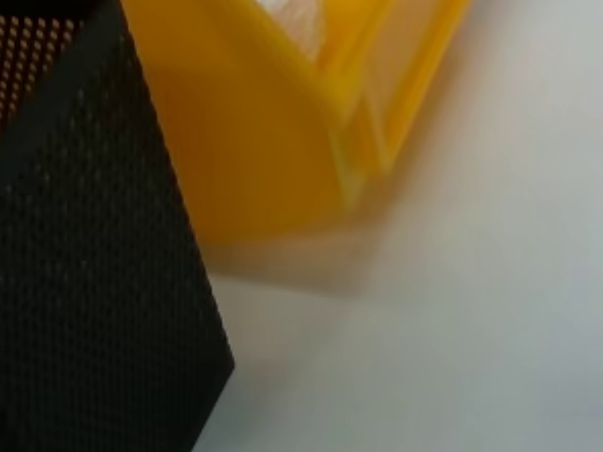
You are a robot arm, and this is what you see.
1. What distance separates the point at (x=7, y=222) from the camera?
~8.0 in
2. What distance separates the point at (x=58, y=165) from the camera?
~8.5 in
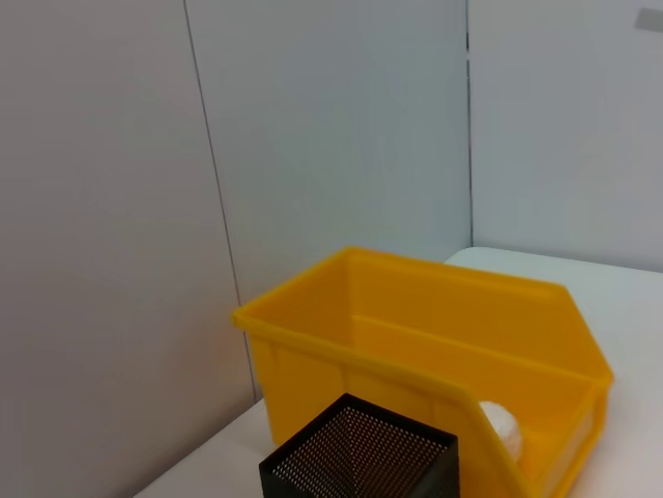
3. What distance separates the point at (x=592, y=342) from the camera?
~16.7 in
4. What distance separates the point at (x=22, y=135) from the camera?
~14.7 in
